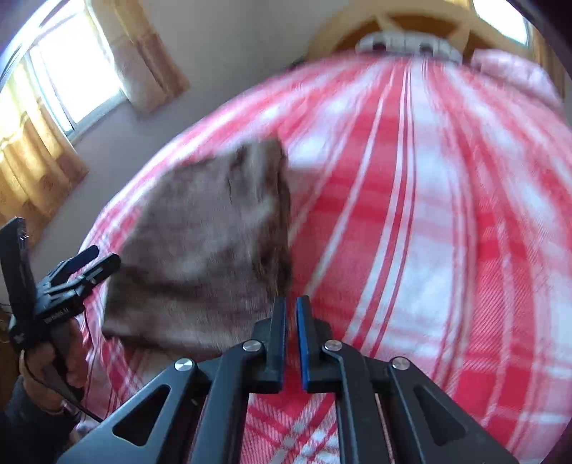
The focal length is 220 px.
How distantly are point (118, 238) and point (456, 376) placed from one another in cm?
46.0

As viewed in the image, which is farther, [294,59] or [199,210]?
[294,59]

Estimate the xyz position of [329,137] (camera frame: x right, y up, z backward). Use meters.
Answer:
(0.059, 0.156, -0.287)

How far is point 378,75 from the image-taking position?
1.672 feet

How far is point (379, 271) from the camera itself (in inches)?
5.99

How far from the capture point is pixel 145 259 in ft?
0.58

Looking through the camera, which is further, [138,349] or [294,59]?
[294,59]

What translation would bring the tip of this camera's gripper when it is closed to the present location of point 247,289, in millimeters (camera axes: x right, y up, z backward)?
(-28, 8, -10)

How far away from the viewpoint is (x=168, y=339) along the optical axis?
0.13 m

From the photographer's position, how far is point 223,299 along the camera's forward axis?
0.14 metres

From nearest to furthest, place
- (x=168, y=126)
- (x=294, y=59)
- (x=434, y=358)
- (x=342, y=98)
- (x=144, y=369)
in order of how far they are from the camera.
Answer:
1. (x=434, y=358)
2. (x=144, y=369)
3. (x=342, y=98)
4. (x=168, y=126)
5. (x=294, y=59)

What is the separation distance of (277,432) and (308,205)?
0.19m

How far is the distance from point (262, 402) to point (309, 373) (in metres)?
0.07

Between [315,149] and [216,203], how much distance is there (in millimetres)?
160

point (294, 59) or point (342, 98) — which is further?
point (294, 59)

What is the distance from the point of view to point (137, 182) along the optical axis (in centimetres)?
44.6

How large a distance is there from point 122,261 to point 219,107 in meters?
1.63

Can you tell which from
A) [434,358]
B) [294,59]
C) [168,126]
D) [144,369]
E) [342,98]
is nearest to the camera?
[434,358]

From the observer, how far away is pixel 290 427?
10.0cm

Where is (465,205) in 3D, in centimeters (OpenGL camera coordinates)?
(17.1, 3.9, -15.9)

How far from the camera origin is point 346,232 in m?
0.18

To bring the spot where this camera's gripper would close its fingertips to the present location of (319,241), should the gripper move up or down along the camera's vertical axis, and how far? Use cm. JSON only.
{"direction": "up", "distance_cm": 4.0}

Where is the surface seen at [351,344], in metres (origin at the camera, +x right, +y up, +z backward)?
(0.040, -0.063, -0.127)

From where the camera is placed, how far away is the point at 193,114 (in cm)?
122.6

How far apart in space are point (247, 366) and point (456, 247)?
172 mm

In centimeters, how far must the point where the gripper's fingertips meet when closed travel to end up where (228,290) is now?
4.4

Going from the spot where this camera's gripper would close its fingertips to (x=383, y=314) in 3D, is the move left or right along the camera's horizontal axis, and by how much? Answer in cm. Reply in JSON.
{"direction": "right", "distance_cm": 6.2}
